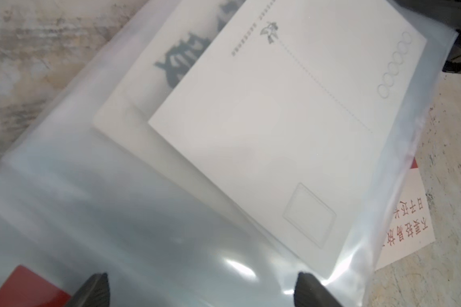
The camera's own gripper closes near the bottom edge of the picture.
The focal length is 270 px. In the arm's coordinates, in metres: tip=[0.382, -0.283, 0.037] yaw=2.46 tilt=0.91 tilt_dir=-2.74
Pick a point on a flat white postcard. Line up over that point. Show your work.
Flat white postcard: at (288, 120)
Spot straight below the gripper: (172, 279)
Offset right in the image: about 0.040 m
Offset up in the image: about 0.065 m
Image right, in the arm's axes = (cos(yaw), sin(yaw)) = (cos(2.46), sin(2.46)) = (-0.777, 0.630)
Image up, in the arm's axes = (-sin(yaw), cos(yaw)) = (-0.630, -0.777)
Move = offset right * image right + offset up * image up = 0.040 * (-0.777, 0.630) + 0.065 * (-0.630, -0.777) = (-0.072, -0.025) m
Goal = tip + move = (0.382, -0.283) + (-0.072, -0.025) = (0.310, -0.308) m
Distance to move = sqrt((-0.072)^2 + (-0.025)^2) = 0.076 m
Lined up before moving (within 0.02 m)? 0.076 >= 0.02, so no
